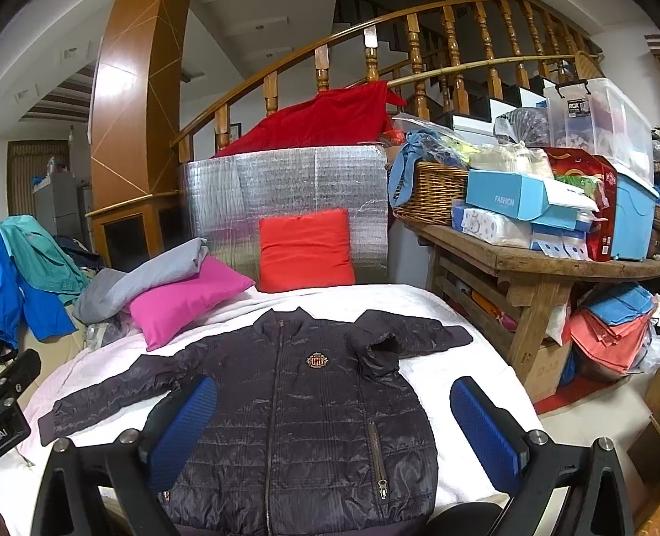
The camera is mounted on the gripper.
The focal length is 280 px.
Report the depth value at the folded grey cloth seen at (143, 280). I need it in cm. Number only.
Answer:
74.3
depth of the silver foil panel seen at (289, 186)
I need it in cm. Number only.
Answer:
127.0
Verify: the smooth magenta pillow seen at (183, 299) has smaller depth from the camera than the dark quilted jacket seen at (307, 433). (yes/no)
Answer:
no
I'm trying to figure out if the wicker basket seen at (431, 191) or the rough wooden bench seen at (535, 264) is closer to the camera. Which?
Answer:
rough wooden bench
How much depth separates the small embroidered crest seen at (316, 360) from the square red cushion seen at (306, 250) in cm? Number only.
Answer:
59.7
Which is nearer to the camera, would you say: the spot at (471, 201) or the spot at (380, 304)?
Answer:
spot at (471, 201)
